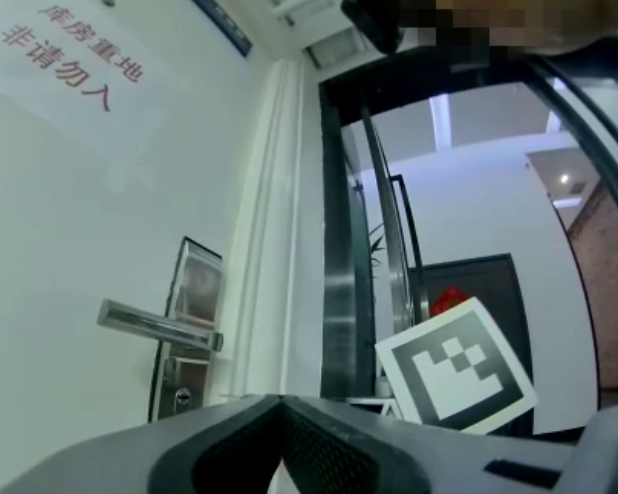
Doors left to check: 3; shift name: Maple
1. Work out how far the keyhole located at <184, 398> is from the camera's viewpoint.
About 20.4 centimetres from the camera.
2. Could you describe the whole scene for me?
A pale door with a metal lever handle and a paper notice in red Chinese characters stands on the left, next to a dark-framed glass door. Through the glass are white walls, ceiling lights and a dark door with a red decoration. In front, a gripper reaches up from the bottom edge, with a white square bearing a black-and-white marker pattern beside it.
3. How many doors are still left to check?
3 doors
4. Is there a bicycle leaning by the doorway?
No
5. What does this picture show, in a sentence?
It shows a gripper's view of a pale door with a lever handle beside a dark-framed glass door, with a black-and-white patterned marker square nearby.
